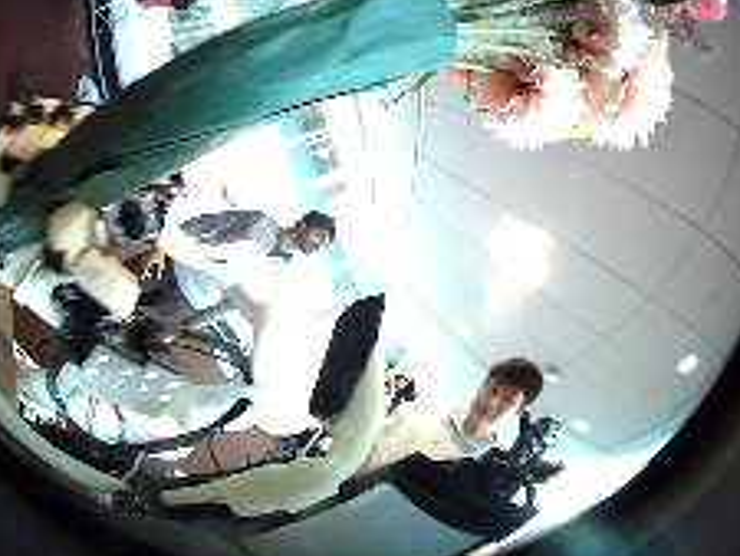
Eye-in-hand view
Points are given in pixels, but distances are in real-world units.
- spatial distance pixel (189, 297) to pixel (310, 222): 681 mm.
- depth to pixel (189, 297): 1054 mm.
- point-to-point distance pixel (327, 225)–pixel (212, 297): 655 mm.
